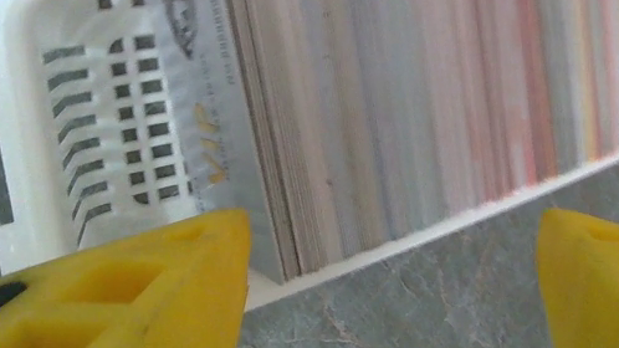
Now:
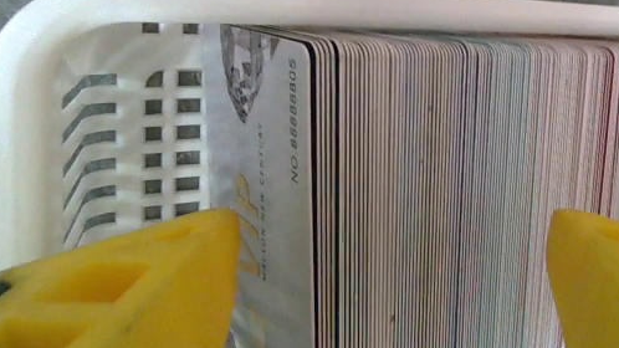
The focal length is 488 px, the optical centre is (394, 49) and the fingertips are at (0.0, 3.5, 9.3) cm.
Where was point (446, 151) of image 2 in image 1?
[346, 46]
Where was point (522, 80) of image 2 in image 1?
out of view
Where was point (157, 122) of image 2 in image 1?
[124, 81]
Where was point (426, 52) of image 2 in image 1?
out of view
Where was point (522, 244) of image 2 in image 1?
[427, 115]
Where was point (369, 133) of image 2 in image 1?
[280, 37]
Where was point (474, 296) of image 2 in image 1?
[394, 158]
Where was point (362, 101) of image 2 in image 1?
[270, 14]
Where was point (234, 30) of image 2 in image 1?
out of view
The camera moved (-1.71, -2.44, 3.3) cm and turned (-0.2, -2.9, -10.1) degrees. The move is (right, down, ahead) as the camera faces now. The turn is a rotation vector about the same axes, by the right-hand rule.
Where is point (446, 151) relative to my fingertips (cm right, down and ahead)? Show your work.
In image 1: (346, 46)
Lens distortion: small
Without the rotation = (346, 46) rotated by (0.2, 2.9, 10.1) degrees = (372, 38)
Shift in y = 38 - 151 = -113 px
Pixels from centre = 38 - 49 = -11 px
Depth = (focal length * move down - pixels from centre * move ahead) / shift = (488 * (-2.44) - (-11) * 3.3) / (-113) = (-1190.72 - (-36.3)) / (-113) = -1154.42 / (-113) = 10.2 cm
Right of the camera = (x - centre x) * depth / focal length = (446 - 394) * 10.2 / 488 = 1.1 cm
Down from the camera = (y - centre y) * depth / focal length = (151 - 49) * 10.2 / 488 = 2.1 cm
From the fingertips = (right, down, depth) - fingertips = (1.1, 2.1, 10.2) - (0.0, 3.5, 9.3) = (1.1, -1.4, 0.9) cm
Is that point where the fingertips would close? maybe
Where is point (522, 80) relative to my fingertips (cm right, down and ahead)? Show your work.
In image 1: out of view, so can't triangulate
Depth: about 11.0 cm
Right of the camera = (x - centre x) * depth / focal length = (522 - 394) * 11.0 / 488 = 2.9 cm
Down from the camera = (y - centre y) * depth / focal length = (80 - 49) * 11.0 / 488 = 0.7 cm
From the fingertips = (right, down, depth) - fingertips = (2.9, 0.7, 11.0) - (0.0, 3.5, 9.3) = (2.9, -2.8, 1.7) cm
Is that point where the fingertips would close? no
